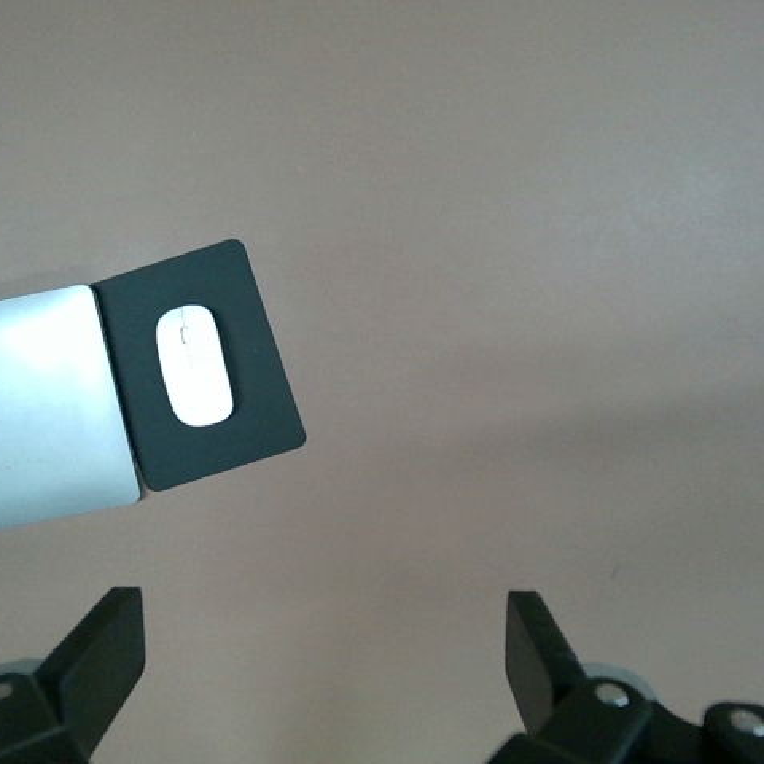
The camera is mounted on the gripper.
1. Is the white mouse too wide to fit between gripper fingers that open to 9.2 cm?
No.
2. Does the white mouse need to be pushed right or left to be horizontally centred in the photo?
right
